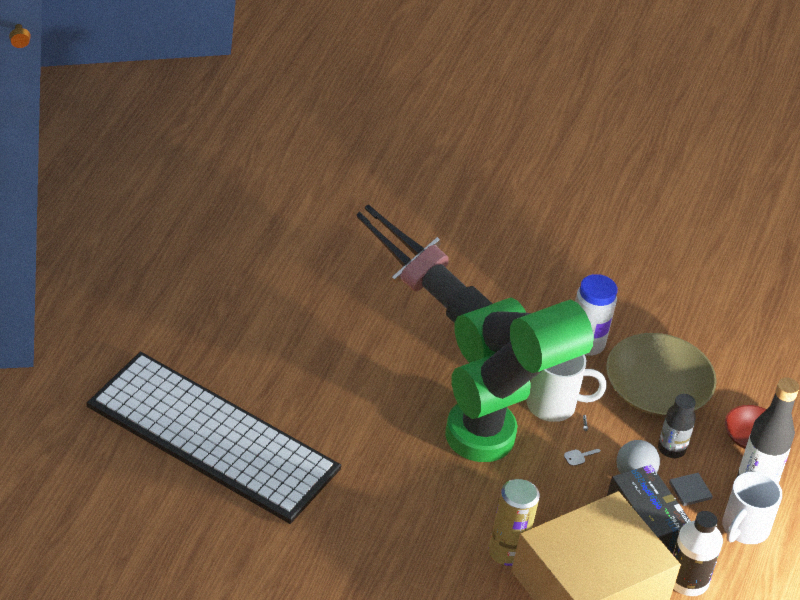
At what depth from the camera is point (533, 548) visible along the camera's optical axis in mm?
3532

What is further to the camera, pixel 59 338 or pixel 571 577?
pixel 59 338

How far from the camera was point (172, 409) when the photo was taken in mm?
3724

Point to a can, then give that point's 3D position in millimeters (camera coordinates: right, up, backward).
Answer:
(512, 519), at (155, -302, -3538)

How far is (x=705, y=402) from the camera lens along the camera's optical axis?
3.828m

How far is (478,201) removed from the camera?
4.136 meters

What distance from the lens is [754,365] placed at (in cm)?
394.9

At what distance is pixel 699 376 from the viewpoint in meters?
3.892

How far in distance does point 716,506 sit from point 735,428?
0.514 feet

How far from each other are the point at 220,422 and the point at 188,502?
0.483 ft

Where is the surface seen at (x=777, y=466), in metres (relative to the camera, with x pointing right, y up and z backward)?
(0.541, -0.239, -3.685)

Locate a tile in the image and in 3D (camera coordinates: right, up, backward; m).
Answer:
[690, 489], at (0.423, -0.276, -3.746)

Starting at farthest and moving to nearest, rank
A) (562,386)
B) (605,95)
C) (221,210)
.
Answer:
1. (605,95)
2. (221,210)
3. (562,386)

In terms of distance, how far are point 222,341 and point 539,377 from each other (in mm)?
480

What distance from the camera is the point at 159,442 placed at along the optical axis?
144.94 inches

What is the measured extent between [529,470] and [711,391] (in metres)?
0.317

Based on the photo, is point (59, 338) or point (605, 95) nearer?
point (59, 338)

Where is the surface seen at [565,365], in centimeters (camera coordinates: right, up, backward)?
(24.6, -9.8, -382.9)

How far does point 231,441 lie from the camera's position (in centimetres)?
369.8
